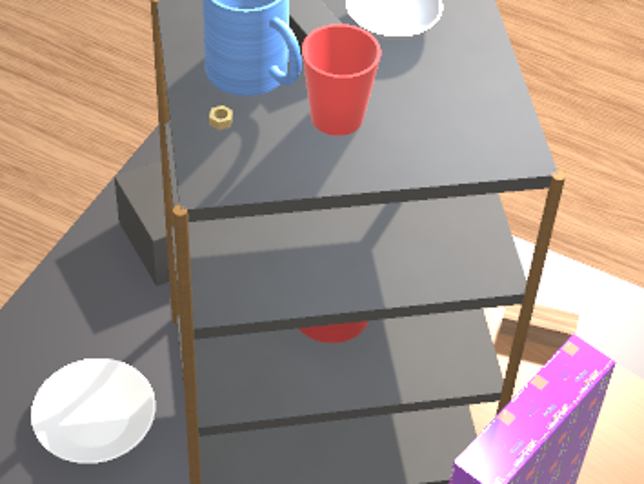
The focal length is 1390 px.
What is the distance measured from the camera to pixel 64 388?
168.8 cm

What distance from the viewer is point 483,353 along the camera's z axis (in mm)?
1524

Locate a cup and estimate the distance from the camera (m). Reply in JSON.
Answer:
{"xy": [339, 93], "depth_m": 1.197}

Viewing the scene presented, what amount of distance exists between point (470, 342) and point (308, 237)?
9.89 inches

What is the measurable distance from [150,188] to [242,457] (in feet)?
1.24

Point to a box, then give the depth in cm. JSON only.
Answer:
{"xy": [515, 479], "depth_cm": 132.9}

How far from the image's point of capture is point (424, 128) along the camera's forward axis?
1.26m

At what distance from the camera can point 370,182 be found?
1214 millimetres

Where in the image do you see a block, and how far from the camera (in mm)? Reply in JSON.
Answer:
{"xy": [543, 326], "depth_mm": 1741}

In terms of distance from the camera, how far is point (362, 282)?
1361mm

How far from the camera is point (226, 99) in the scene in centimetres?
127.3

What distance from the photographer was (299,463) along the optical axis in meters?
1.63

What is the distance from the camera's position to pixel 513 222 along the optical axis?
274.8 cm

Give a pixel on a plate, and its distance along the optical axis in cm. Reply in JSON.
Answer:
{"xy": [93, 410], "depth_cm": 167.9}

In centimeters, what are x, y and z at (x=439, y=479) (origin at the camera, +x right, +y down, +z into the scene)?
(13.5, 27.2, 162.0)

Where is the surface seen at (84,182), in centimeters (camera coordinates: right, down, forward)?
(-47.3, -11.8, 277.3)

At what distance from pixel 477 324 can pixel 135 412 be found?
42.8 cm

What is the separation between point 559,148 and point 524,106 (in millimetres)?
1632
